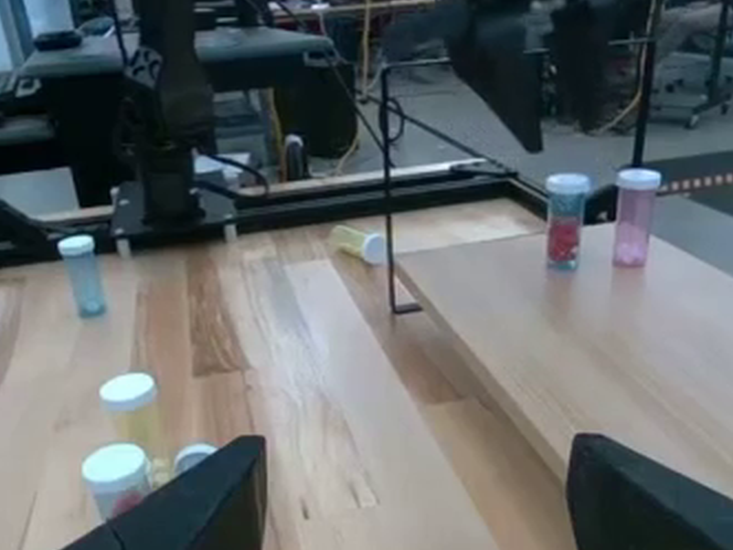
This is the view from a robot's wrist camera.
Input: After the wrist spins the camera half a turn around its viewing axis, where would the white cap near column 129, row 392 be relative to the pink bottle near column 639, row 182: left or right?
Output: right
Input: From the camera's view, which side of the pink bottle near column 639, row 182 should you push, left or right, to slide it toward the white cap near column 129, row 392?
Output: right
